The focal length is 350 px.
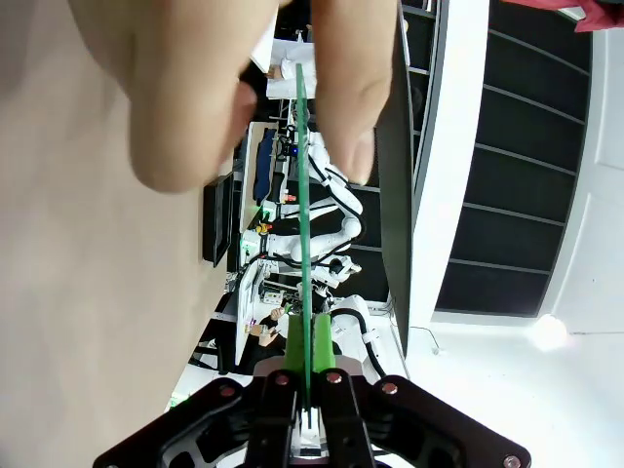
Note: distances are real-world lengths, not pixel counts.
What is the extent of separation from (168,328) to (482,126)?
512.3cm

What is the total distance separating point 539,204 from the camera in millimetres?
4866

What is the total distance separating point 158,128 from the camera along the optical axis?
86mm

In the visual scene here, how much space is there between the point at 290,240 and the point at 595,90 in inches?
224.46

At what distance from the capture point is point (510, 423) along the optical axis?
10.832ft

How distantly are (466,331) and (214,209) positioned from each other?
549.6cm

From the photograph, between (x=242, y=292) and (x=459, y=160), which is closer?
(x=242, y=292)

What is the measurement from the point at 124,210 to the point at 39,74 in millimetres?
204

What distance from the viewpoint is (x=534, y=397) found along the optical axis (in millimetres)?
3674

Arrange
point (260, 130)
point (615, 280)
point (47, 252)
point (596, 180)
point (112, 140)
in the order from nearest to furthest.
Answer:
1. point (47, 252)
2. point (112, 140)
3. point (260, 130)
4. point (615, 280)
5. point (596, 180)

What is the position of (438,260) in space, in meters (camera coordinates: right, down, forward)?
(1.837, 0.308, 4.883)

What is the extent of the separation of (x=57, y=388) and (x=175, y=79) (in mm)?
309

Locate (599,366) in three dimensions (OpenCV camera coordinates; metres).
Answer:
(4.209, 1.851, 3.671)

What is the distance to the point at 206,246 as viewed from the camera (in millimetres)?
721

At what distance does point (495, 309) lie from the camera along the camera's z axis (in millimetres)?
5507

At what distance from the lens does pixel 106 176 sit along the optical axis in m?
0.316

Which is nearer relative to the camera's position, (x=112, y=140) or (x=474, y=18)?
(x=112, y=140)

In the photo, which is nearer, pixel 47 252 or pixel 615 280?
pixel 47 252

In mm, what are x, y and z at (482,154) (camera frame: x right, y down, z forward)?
(2498, -1242, 4653)

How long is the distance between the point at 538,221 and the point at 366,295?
10.349 ft

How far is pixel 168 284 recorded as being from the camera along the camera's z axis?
537 mm

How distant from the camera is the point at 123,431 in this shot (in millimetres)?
372

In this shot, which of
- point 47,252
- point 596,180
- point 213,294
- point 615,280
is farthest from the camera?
point 596,180
